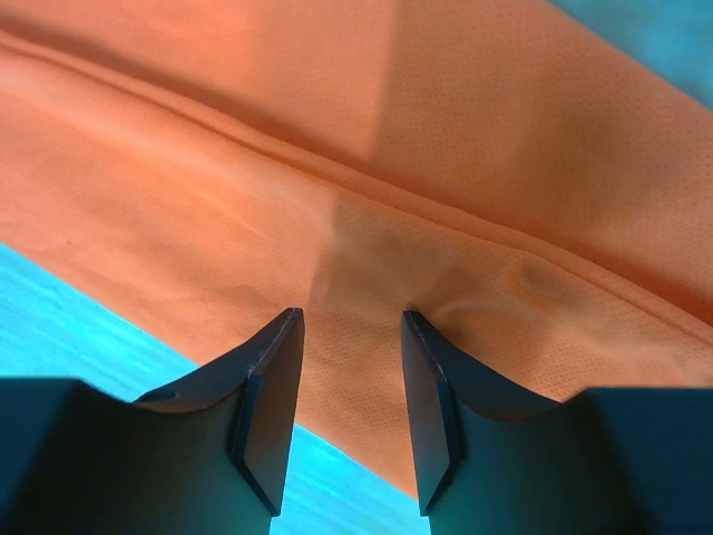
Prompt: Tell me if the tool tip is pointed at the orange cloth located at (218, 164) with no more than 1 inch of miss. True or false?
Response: false

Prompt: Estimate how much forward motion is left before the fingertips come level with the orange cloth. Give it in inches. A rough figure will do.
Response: 2 inches

